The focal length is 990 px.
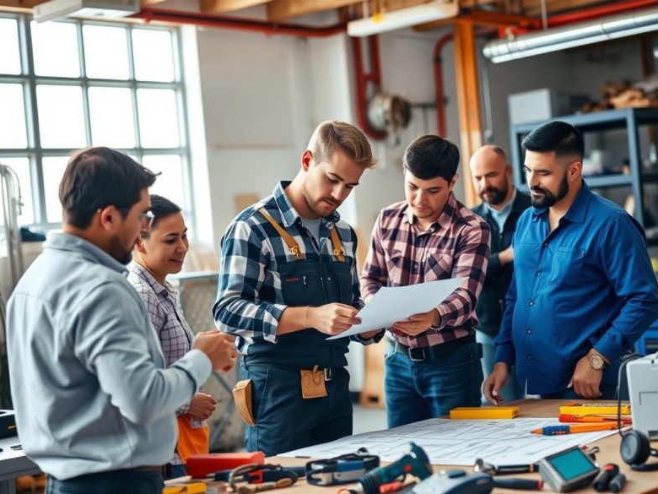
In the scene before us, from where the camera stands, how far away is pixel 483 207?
4632mm

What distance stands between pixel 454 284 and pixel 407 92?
5.84 meters

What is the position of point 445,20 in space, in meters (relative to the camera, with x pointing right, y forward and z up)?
(0.94, 7.92, 1.82)

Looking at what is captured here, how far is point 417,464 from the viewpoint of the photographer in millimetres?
2173

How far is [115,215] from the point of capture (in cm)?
201

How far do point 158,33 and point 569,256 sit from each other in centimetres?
508

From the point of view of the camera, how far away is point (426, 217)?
3.40 metres

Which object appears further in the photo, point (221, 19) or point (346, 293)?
point (221, 19)

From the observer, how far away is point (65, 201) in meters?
2.02

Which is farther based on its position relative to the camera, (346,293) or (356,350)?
(356,350)

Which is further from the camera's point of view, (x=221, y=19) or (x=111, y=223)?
(x=221, y=19)

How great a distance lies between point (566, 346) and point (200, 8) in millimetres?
5048

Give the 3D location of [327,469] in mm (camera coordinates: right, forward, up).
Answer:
(-3, 2277, -513)

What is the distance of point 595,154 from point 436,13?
2.36m

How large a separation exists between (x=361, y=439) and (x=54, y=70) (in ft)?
16.1

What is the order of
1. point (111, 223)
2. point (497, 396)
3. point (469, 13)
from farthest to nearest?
1. point (469, 13)
2. point (497, 396)
3. point (111, 223)

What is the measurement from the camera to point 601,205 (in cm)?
318

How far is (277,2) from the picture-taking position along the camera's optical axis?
25.3 ft

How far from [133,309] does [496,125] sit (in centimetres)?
747

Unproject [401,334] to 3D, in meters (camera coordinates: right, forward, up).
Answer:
(0.24, 3.25, -0.29)

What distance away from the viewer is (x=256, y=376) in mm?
2886

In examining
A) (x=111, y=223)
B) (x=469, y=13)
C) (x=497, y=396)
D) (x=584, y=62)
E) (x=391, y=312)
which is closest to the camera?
(x=111, y=223)

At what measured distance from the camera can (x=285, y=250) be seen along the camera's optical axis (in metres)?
2.89
